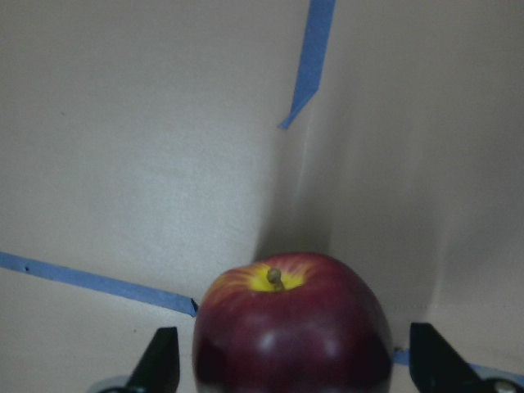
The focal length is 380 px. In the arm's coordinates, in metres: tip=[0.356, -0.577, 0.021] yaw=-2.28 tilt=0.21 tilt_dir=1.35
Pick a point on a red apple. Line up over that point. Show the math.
Red apple: at (304, 331)
Going straight down, the gripper lands at: (298, 301)
Error right in the image: about 0.009 m
Error up in the image: about 0.021 m, after correcting for the viewing angle (in raw pixels, the point is below the landing spot)
Image right, in the arm's axes = (cos(yaw), sin(yaw)) = (cos(-2.28), sin(-2.28)) = (-0.651, -0.759)
Image up, in the arm's axes = (-sin(yaw), cos(yaw)) = (0.759, -0.651)
Move = error right * image right + error up * image up = 0.009 * (-0.651, -0.759) + 0.021 * (0.759, -0.651) = (0.010, -0.021) m
New position = tip + move = (0.356, -0.577) + (0.010, -0.021) = (0.366, -0.598) m
Length of the move = sqrt(0.010^2 + (-0.021)^2) = 0.023 m
Lined up before the move (within 0.02 m)? 0.023 >= 0.02, so no
